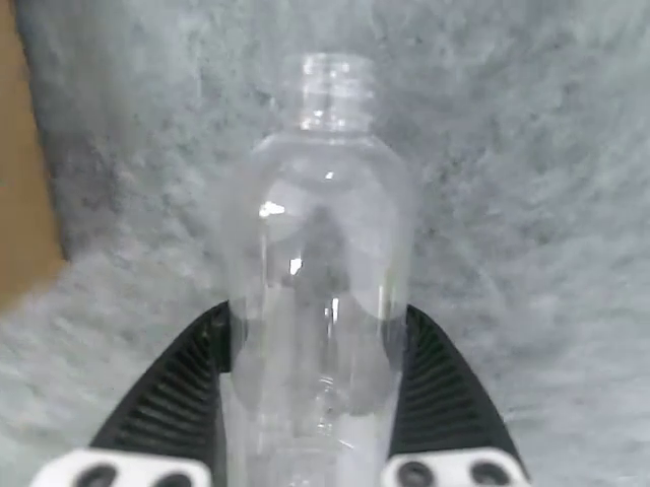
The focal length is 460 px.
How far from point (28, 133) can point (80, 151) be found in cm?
1.3

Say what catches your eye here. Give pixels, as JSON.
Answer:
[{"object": "bare bottle", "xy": [325, 183]}]

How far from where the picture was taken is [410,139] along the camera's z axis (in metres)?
0.12

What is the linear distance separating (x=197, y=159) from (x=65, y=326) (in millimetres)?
62

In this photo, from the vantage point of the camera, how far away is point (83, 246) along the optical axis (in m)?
0.12

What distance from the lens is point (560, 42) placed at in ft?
0.36

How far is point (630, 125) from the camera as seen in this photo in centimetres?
11.7

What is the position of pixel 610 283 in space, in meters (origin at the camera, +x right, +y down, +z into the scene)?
(0.079, 0.011, 0.131)

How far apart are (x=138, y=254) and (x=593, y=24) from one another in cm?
12.8

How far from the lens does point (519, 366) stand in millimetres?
139

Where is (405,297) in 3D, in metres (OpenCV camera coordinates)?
(0.020, 0.015, 0.125)

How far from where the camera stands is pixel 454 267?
12.7 centimetres

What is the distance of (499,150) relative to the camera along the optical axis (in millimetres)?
118

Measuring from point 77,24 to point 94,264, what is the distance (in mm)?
59

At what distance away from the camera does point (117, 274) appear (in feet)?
0.41
